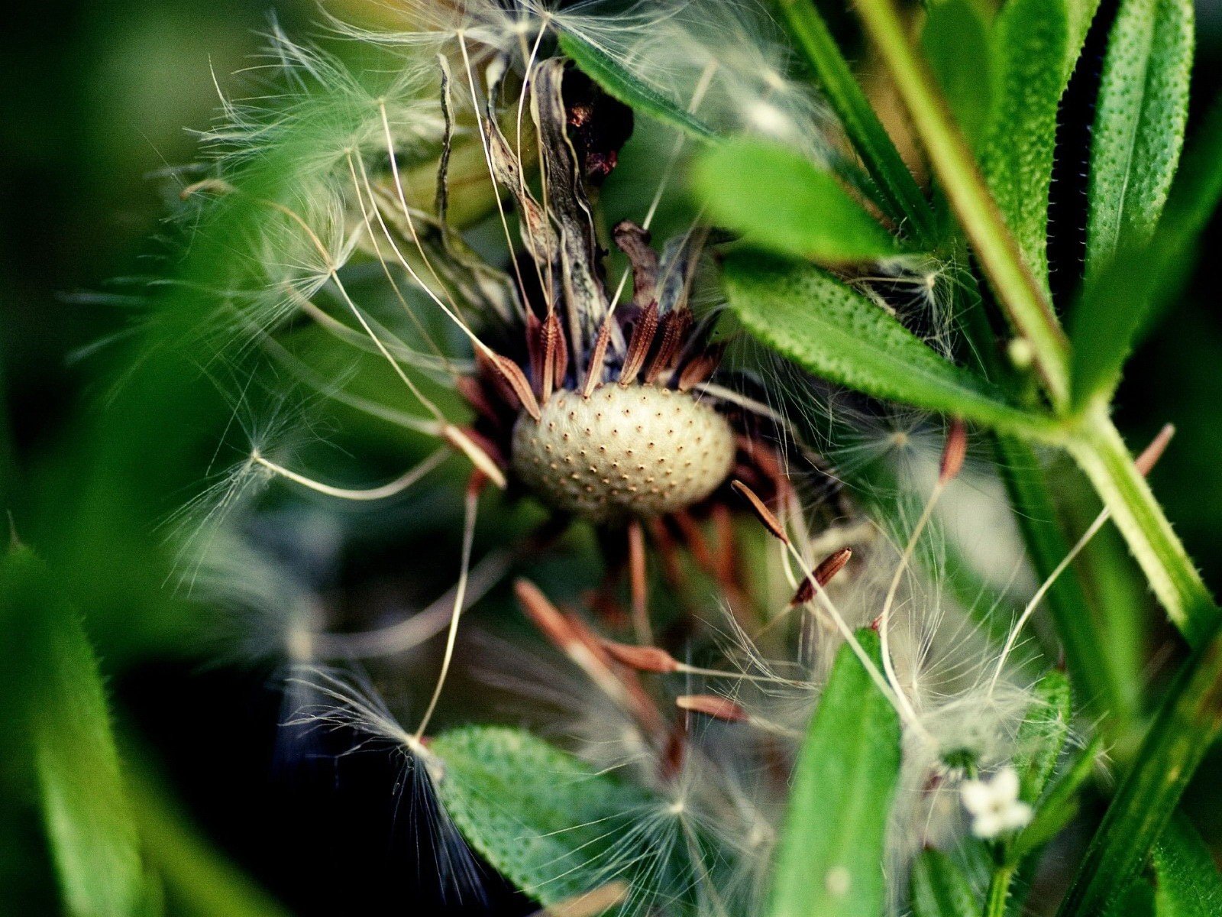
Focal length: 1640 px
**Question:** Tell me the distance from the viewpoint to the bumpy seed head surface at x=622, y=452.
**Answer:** The depth is 2.9 inches.

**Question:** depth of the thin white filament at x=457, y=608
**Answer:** About 3.1 inches.

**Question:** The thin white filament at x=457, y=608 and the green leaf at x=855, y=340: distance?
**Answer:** 1.0 inches or so.

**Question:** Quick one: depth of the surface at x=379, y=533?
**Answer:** 3.7 inches.

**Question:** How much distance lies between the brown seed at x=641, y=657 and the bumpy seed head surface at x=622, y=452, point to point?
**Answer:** It comes to 0.4 inches.

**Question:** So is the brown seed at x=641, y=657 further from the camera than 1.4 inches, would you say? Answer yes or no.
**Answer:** Yes

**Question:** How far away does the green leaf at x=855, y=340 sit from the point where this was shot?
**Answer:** 2.5 inches or so.

